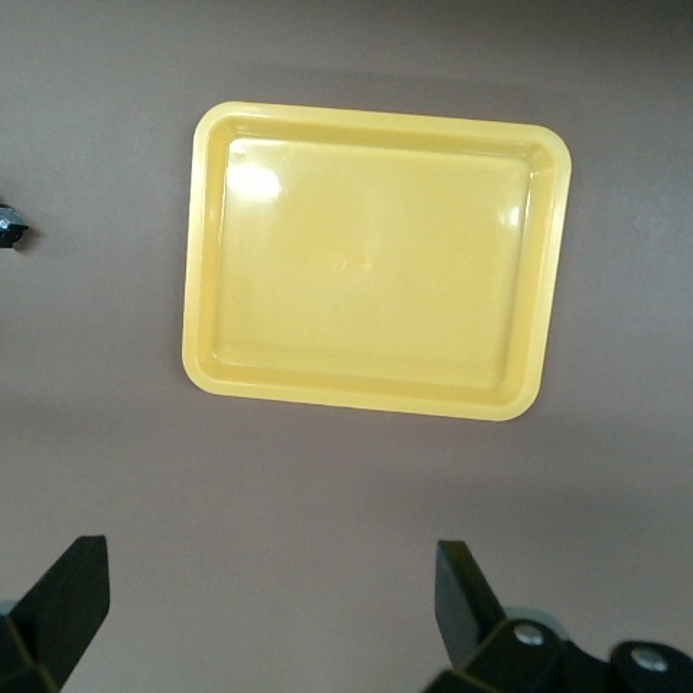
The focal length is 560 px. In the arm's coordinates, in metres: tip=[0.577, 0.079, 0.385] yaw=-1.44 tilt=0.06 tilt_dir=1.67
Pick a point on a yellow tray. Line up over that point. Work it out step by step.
Yellow tray: pixel (373, 251)
Where the gripper would land: (324, 364)
Error right in the image ≈ 0.048 m
Error up in the image ≈ 0.109 m
Image right, in the arm's axes = (cos(yaw), sin(yaw)) = (cos(-1.44), sin(-1.44)) = (0.130, -0.991)
Image up, in the arm's axes = (-sin(yaw), cos(yaw)) = (0.991, 0.130)
Move = error right × image right + error up × image up = 0.048 × (0.130, -0.991) + 0.109 × (0.991, 0.130) = (0.114, -0.033) m
Target = tip + move = (0.577, 0.079) + (0.114, -0.033) = (0.691, 0.046) m
Length of the move = √(0.114² + (-0.033)²) = 0.119 m
Lined up before the move (within 0.02 m)? 0.119 ≥ 0.02, so no
